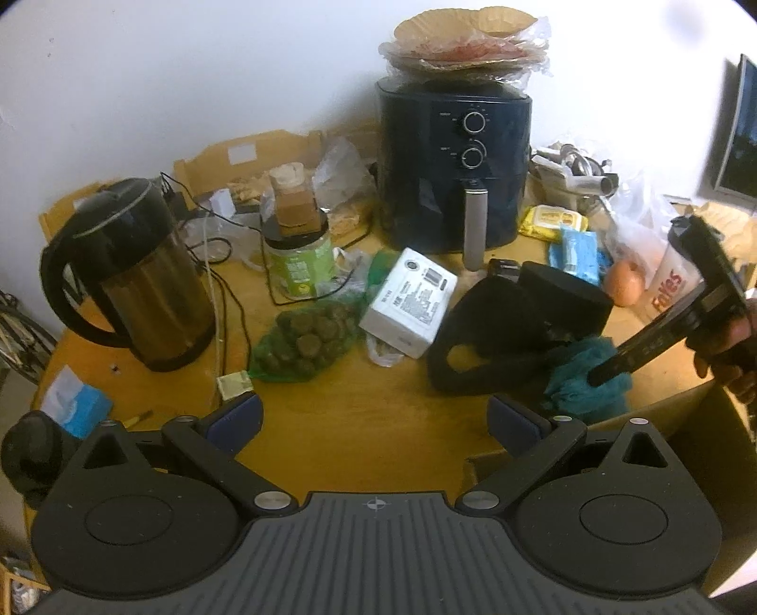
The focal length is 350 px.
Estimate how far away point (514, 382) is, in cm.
32.8
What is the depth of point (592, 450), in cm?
7.7
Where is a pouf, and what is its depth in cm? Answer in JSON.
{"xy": [582, 388], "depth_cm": 29.2}
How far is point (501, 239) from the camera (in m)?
0.562
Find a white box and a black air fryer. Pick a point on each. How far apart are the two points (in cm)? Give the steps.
White box: at (407, 303), depth ≈ 41.7 cm
Black air fryer: at (454, 166), depth ≈ 44.9 cm
Difference across the image ≈ 20.5 cm
Depth difference = 44.9 − 41.7 = 3.2 cm
Total distance = √(difference across the image² + depth difference²) = √(20.5² + 3.2²) = 20.7 cm
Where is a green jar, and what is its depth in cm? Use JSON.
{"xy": [297, 256], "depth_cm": 46.1}
